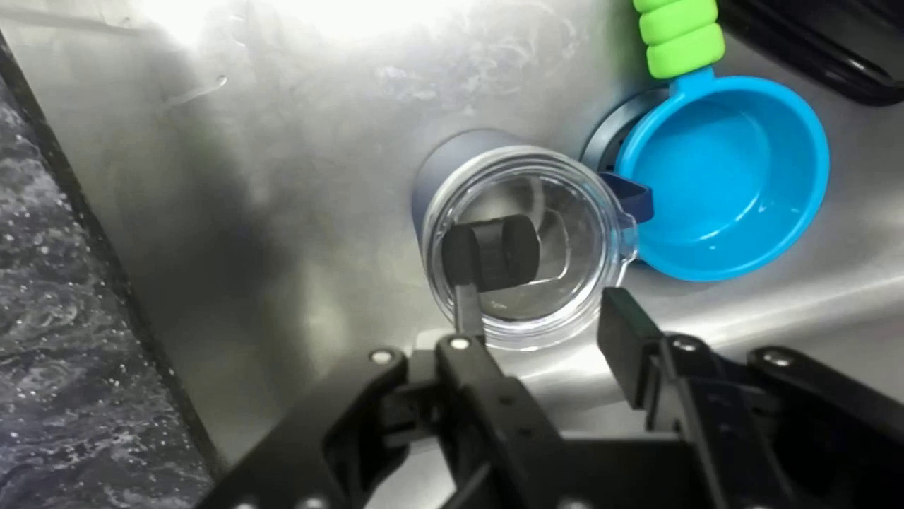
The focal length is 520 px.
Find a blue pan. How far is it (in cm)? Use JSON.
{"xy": [721, 177], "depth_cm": 33.6}
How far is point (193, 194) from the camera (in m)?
0.316
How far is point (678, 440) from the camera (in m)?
0.095
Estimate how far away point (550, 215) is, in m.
0.235
